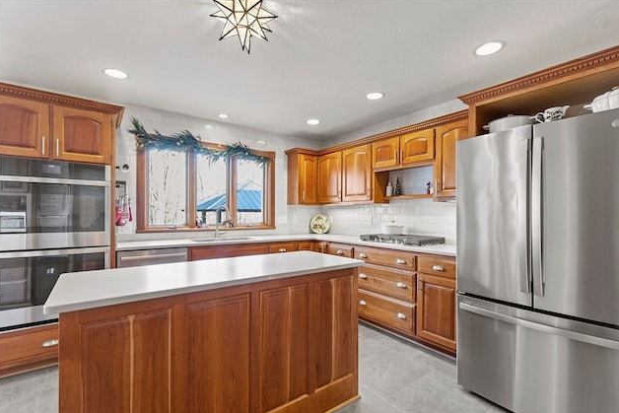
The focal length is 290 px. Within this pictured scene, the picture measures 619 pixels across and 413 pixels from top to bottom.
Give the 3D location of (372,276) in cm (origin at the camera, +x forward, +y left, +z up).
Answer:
(325, -71, -79)

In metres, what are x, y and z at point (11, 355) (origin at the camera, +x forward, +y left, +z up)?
(2.24, 2.31, -1.16)

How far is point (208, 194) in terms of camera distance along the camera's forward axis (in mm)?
4017

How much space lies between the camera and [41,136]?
2391 millimetres

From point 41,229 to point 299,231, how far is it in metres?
3.13

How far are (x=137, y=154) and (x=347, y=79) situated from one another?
8.38 ft

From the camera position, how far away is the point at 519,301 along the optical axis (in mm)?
1865

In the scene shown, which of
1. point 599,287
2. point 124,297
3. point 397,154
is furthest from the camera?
point 397,154

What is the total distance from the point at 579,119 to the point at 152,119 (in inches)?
155

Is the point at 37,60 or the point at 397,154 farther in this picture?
the point at 397,154

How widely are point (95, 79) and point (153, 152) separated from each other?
1031 millimetres

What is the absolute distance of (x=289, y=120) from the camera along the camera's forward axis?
388 cm

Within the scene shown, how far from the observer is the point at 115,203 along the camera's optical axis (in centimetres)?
298

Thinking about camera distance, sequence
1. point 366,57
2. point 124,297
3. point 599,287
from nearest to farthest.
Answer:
1. point 124,297
2. point 599,287
3. point 366,57

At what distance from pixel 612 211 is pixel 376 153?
2.43m

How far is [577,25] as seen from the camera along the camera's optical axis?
181 centimetres

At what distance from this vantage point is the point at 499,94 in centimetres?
223

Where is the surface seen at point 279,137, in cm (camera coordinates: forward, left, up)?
(457, 48, 109)

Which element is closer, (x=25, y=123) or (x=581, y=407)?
(x=581, y=407)

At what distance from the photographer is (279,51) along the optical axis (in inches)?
85.5

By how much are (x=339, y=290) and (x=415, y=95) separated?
223cm

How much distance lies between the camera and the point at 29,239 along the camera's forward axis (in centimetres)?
235
